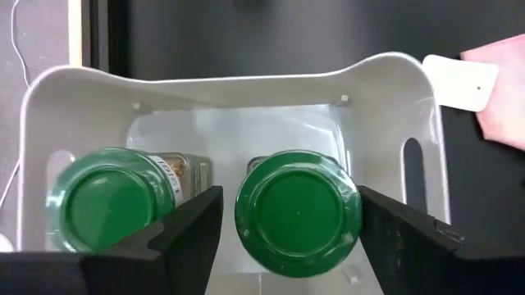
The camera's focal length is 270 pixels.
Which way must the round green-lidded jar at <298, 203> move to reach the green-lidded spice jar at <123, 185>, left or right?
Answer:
left
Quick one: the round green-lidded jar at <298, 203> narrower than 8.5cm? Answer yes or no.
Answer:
yes
